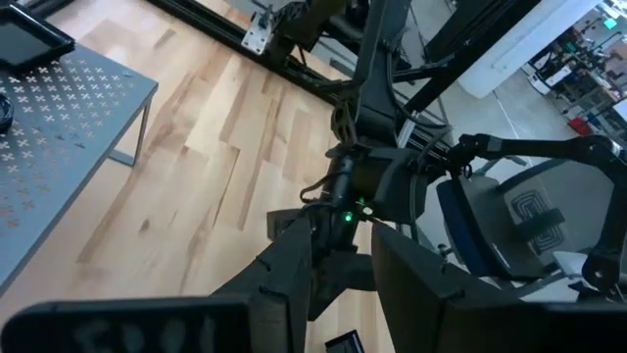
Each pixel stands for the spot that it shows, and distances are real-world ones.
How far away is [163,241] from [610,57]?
5.63 m

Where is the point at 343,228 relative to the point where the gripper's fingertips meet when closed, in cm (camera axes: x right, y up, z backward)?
(2.1, -3.8, -25.9)

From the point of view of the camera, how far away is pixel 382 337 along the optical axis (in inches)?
20.14

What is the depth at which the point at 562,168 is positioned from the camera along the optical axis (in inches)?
60.47

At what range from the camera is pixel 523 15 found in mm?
622

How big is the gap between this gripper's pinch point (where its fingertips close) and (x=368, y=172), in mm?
238

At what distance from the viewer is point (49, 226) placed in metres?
0.23

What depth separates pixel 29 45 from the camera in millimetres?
283

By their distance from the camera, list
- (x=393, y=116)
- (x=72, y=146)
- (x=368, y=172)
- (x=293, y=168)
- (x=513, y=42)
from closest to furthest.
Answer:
(x=72, y=146) → (x=368, y=172) → (x=393, y=116) → (x=293, y=168) → (x=513, y=42)

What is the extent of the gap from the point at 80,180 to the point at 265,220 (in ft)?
0.95

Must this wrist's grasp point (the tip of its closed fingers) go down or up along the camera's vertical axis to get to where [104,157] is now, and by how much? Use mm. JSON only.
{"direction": "up", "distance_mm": 39}

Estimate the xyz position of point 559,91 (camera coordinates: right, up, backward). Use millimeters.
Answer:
(3467, 1251, -4468)

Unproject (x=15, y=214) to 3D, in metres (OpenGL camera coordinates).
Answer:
(-0.213, -0.024, -0.222)

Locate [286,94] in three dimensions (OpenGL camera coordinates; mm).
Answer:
(-70, 198, -741)

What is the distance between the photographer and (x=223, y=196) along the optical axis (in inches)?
19.77

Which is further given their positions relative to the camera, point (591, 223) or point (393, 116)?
point (591, 223)

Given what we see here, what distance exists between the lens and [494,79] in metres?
3.86

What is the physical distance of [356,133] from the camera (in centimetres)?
36.3

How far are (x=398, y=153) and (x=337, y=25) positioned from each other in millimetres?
803

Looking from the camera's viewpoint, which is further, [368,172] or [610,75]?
[610,75]

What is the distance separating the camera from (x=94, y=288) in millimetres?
349

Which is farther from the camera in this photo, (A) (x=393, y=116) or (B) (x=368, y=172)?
(A) (x=393, y=116)

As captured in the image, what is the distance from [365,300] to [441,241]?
5.608 ft

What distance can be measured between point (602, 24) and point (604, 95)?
3.103 ft

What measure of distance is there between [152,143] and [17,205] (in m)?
0.27

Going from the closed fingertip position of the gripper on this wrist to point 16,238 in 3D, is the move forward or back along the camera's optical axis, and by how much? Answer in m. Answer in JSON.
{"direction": "forward", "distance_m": 0.105}

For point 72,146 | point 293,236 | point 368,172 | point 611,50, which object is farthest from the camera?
point 611,50
